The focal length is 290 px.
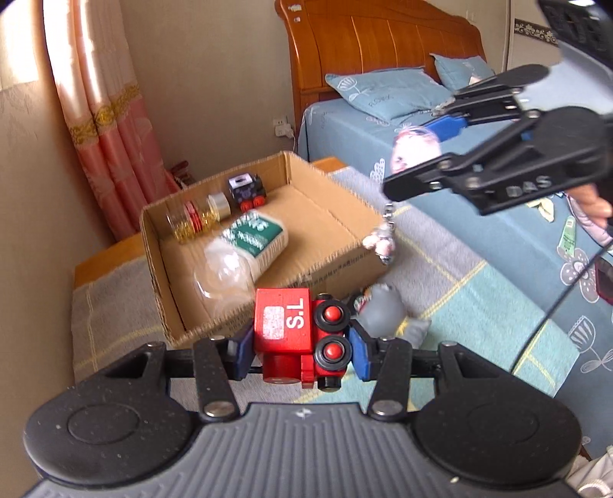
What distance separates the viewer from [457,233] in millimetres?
724

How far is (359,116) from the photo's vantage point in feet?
3.455

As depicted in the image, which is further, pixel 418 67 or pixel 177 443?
pixel 418 67

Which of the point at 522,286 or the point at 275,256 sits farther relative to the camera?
the point at 522,286

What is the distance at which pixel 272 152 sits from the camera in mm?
1491

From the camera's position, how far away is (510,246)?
1.873 ft

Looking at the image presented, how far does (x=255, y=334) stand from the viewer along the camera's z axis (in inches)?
5.16

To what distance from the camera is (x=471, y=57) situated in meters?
1.437

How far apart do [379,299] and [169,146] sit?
1287 millimetres

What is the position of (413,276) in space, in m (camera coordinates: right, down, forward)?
(0.139, 0.023, 0.339)

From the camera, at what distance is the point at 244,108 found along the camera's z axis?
1.256 metres

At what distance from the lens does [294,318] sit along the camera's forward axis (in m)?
0.136

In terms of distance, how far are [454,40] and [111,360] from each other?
7.595 ft

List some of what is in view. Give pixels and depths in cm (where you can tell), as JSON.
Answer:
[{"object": "beaded charm", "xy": [383, 238]}, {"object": "wooden headboard", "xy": [383, 42], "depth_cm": 116.7}, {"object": "red toy train engine", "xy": [293, 333], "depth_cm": 13.1}, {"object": "cardboard box", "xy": [345, 230], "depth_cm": 37.9}]

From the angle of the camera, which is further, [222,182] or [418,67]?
[418,67]

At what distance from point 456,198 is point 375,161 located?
1.128ft

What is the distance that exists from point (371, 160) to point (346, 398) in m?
0.875

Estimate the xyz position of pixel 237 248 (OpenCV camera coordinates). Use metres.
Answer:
(-0.070, -0.010, 0.302)
